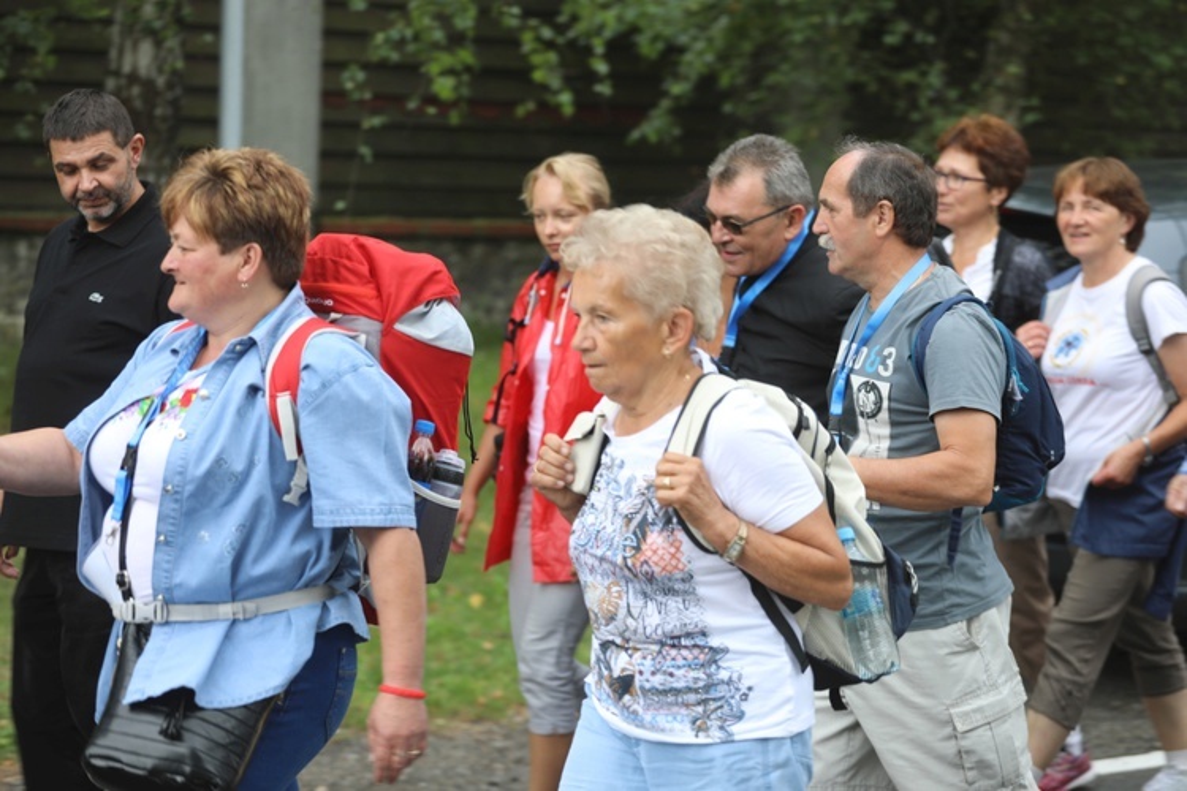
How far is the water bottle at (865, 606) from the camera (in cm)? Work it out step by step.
Edges: (861, 544), (872, 681)
Actual span: about 25.6 cm
Span in pixels = sqrt((872 - 861)^2 + (681 - 544)^2) = 137 px
Focal length: about 3520 px
Depth = focal length * actual span / span in pixels = 3520 * 25.6 / 137 = 657.8 cm
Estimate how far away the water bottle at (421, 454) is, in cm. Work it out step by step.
Edges: (421, 419), (421, 481)
Actual span: about 12.8 cm
Span in pixels = 481 - 419 = 62 px
Depth = focal length * actual span / span in pixels = 3520 * 12.8 / 62 = 726.7 cm
